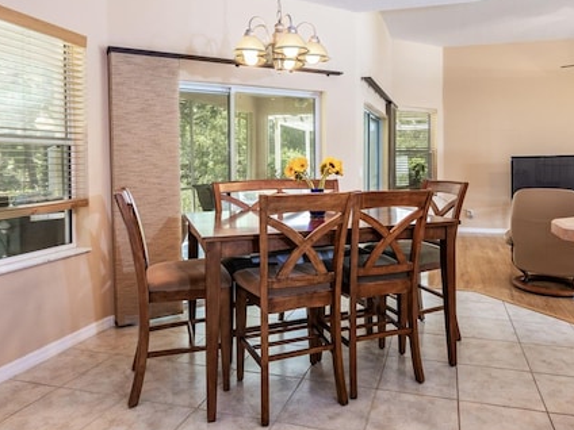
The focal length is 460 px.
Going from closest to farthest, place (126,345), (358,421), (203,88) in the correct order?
(358,421) < (126,345) < (203,88)

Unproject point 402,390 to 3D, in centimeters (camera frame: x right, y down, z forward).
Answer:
(62, 93, 248)

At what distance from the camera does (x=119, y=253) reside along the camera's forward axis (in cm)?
348

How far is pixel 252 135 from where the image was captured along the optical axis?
172 inches

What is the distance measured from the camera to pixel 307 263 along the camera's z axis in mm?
2668

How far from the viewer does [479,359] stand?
2859mm

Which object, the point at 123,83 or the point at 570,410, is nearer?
the point at 570,410

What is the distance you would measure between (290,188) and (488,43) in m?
5.47

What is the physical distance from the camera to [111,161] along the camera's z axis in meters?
3.43

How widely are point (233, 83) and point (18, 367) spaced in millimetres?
2646

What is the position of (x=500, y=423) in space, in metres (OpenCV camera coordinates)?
(0.99, 0.96, 2.15)

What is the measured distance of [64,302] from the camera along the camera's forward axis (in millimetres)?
3115

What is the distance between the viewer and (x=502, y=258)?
585 cm

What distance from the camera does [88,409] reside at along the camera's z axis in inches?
92.3

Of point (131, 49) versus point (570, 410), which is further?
point (131, 49)

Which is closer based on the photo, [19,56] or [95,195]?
[19,56]

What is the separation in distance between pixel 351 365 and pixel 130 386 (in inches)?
48.0

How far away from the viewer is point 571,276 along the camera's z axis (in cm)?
419

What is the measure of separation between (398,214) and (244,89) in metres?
1.89

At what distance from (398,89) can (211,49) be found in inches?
167

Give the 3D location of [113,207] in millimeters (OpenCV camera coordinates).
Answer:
(-1311, -62, 3487)

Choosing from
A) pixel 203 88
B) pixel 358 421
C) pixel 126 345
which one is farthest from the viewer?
pixel 203 88

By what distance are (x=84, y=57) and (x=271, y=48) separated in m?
1.40
